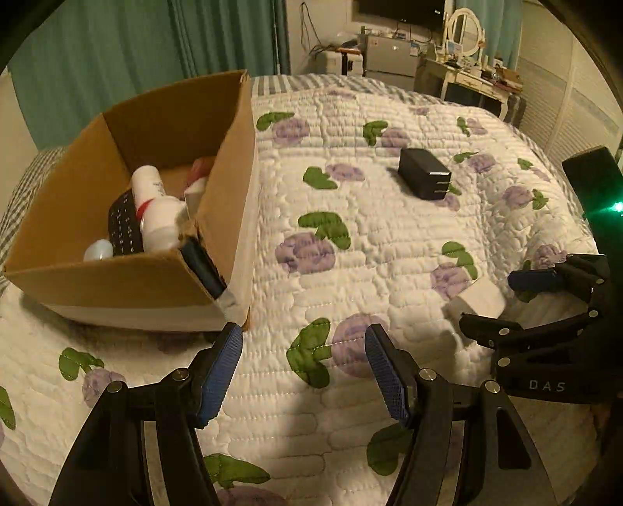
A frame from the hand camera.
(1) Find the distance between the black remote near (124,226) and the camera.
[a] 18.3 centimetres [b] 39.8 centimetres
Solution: [a] 18.3 centimetres
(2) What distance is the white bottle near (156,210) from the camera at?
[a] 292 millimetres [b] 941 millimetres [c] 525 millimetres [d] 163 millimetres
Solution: [d] 163 millimetres
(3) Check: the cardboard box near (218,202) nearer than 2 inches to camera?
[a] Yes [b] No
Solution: [b] No
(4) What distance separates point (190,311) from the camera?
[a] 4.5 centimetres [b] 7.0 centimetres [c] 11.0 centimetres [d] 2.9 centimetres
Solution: [c] 11.0 centimetres
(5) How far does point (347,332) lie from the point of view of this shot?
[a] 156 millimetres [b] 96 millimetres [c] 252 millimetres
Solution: [a] 156 millimetres
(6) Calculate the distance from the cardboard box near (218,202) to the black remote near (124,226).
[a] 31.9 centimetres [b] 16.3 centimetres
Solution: [b] 16.3 centimetres
